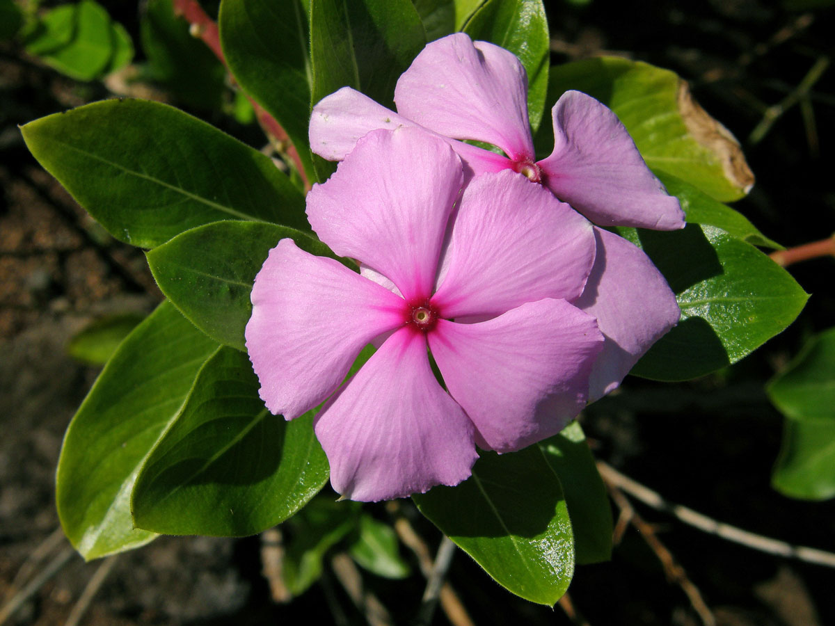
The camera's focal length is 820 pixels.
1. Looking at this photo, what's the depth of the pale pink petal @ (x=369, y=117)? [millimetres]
Roughly 91 millimetres.
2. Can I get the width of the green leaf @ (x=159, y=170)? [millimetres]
Roughly 18 millimetres.
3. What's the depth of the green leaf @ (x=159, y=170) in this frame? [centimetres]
Roughly 10.5 centimetres.
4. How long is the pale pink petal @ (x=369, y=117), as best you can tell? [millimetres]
Roughly 23 millimetres.
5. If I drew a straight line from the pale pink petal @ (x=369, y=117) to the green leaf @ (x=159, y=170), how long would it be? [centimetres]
Roughly 3.1 centimetres.
